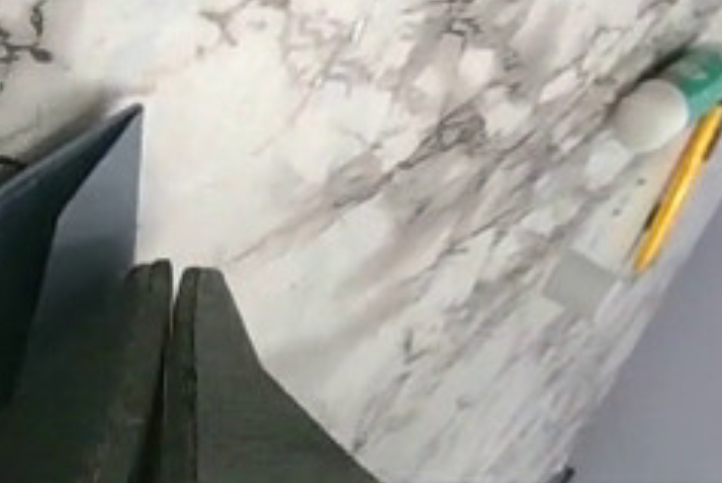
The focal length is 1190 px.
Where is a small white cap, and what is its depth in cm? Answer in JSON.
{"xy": [650, 119], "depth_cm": 35.5}
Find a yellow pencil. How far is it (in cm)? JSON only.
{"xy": [650, 241], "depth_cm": 55.7}
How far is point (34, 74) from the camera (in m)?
0.122
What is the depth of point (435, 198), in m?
0.259
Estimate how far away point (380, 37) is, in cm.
18.8
